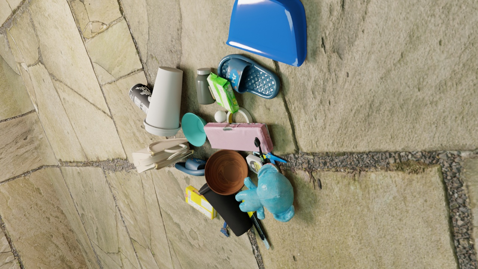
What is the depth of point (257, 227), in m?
1.169
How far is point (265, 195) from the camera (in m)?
0.981
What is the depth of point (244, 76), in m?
0.931
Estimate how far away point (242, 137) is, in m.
1.034
